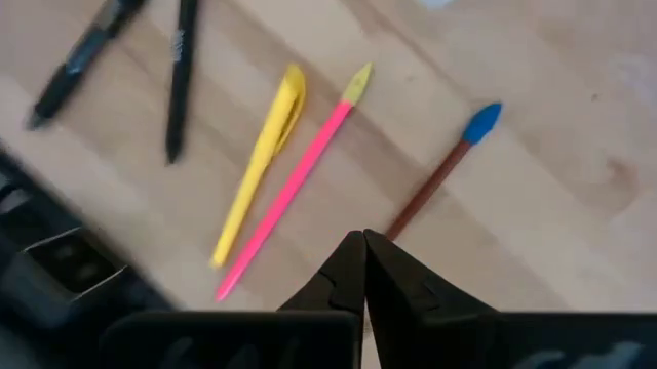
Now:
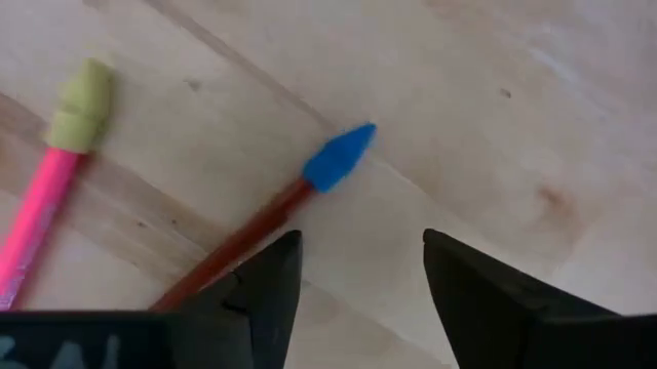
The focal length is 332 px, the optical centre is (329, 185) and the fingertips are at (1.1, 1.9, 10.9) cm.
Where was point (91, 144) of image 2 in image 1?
[356, 102]
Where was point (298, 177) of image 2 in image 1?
[459, 140]
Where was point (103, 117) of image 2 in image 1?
[365, 90]
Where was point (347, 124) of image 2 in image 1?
[488, 103]
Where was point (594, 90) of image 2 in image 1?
out of view
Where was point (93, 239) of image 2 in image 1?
[346, 150]
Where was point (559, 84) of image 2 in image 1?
[633, 95]
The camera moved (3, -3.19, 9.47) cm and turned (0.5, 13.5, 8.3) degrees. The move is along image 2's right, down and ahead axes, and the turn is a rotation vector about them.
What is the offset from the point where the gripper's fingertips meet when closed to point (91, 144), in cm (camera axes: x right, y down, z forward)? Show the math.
In image 1: (356, 102)
Lens distortion: small
Without the rotation = (356, 102) rotated by (-0.5, -13.5, -8.3) degrees = (265, 107)
Parallax in x = 265 - 91 = 174 px
Pixels from centre = 265 - 329 = -64 px
Depth = (focal length * move right - pixels from centre * move ahead) / parallax = (332 * 3 - (-64) * 9.47) / 174 = (996 - (-606.08)) / 174 = 1602.08 / 174 = 9.2 cm
Right of the camera = (x - centre x) * depth / focal length = (91 - 329) * 9.2 / 332 = -6.6 cm
Down from the camera = (y - centre y) * depth / focal length = (144 - 185) * 9.2 / 332 = -1.1 cm
Offset = (right, down, depth) - fingertips = (-6.6, -1.1, 9.2) - (1.1, 1.9, 10.9) = (-7.7, -3.0, -1.7) cm
Is that point where the fingertips would close? no
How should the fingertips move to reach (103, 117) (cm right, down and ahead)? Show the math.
In image 1: (365, 90)
Lens distortion: small
Without the rotation = (365, 90) rotated by (-0.5, -13.5, -8.3) degrees = (273, 94)
Parallax in x = 273 - 103 = 170 px
Pixels from centre = 273 - 329 = -56 px
Depth = (focal length * move right - pixels from centre * move ahead) / parallax = (332 * 3 - (-56) * 9.47) / 170 = (996 - (-530.32)) / 170 = 1526.32 / 170 = 9.0 cm
Right of the camera = (x - centre x) * depth / focal length = (103 - 329) * 9.0 / 332 = -6.1 cm
Down from the camera = (y - centre y) * depth / focal length = (117 - 185) * 9.0 / 332 = -1.8 cm
Offset = (right, down, depth) - fingertips = (-6.1, -1.8, 9.0) - (1.1, 1.9, 10.9) = (-7.2, -3.7, -1.9) cm
Is that point where the fingertips would close? no
